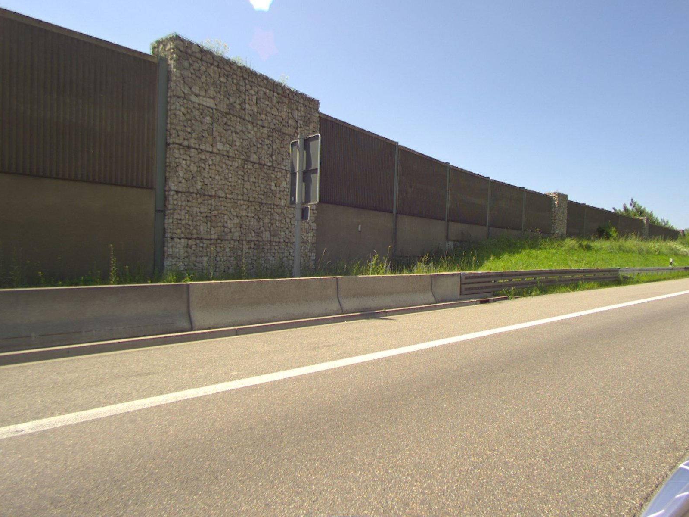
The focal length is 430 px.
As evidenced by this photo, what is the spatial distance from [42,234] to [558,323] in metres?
10.5

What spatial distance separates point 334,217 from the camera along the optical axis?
14.7 metres

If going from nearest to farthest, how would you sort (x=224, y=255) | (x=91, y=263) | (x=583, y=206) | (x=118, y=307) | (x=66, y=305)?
(x=66, y=305), (x=118, y=307), (x=91, y=263), (x=224, y=255), (x=583, y=206)

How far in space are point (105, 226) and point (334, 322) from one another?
5.10 m

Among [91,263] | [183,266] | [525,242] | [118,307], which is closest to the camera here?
[118,307]

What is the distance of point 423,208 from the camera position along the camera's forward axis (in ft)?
63.8

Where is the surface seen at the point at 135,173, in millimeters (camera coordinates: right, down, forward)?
(-4440, -1738, 9122)

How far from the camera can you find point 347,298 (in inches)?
400

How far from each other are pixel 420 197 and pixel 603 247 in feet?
75.1

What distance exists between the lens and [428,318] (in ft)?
32.1

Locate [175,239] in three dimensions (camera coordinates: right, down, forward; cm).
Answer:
(-376, -40, 957)

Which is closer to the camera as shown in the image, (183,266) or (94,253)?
(94,253)

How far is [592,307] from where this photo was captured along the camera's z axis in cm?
1210

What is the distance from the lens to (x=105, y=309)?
274 inches

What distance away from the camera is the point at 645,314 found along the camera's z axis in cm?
1071

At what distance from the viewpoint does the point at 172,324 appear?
7489 mm

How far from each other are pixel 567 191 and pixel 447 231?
55.2ft

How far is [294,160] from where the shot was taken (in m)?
11.0

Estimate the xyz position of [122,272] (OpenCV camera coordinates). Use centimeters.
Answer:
(-453, 26, 880)

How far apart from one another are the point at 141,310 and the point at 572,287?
55.0 feet

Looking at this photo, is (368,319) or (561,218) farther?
(561,218)

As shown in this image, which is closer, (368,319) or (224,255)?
(368,319)

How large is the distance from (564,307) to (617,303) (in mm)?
2317
